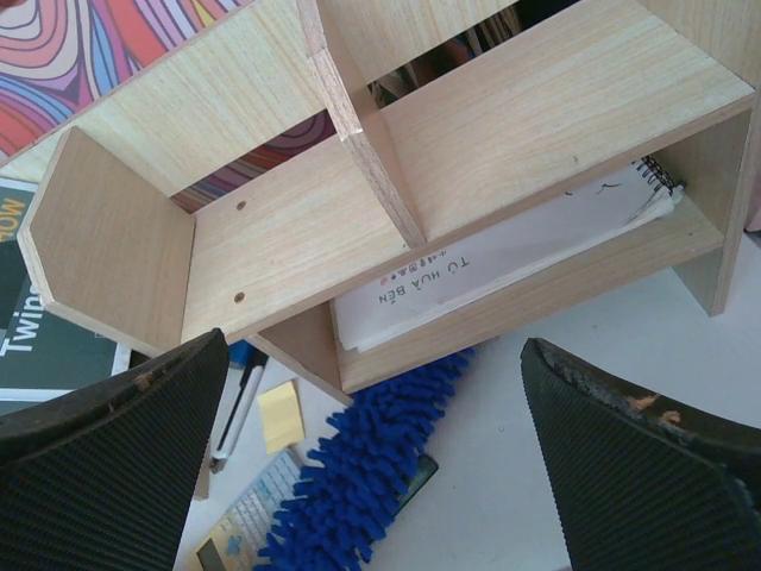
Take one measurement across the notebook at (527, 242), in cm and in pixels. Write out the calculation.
Physical span ≈ 28.8 cm
Edges: (338, 329), (670, 178)
Apparent span = sqrt((670 - 338)^2 + (329 - 178)^2) = 365 px
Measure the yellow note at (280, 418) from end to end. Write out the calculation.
Physical span ≈ 7.3 cm
Edges: (275, 388), (286, 446)
Apparent span = sqrt((286 - 275)^2 + (446 - 388)^2) = 59 px
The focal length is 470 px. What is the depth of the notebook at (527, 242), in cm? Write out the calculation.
Distance = focal length * physical span / apparent span = 470 * 28.8 / 365 = 37.1 cm
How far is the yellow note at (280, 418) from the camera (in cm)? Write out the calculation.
Distance = focal length * physical span / apparent span = 470 * 7.3 / 59 = 58.2 cm
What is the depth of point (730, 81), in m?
0.243
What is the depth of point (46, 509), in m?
0.070
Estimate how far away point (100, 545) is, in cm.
8.4
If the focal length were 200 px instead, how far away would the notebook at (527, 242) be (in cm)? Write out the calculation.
Distance = focal length * physical span / apparent span = 200 * 28.8 / 365 = 15.8 cm
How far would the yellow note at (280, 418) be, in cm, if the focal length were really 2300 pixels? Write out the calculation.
Distance = focal length * physical span / apparent span = 2300 * 7.3 / 59 = 284.6 cm
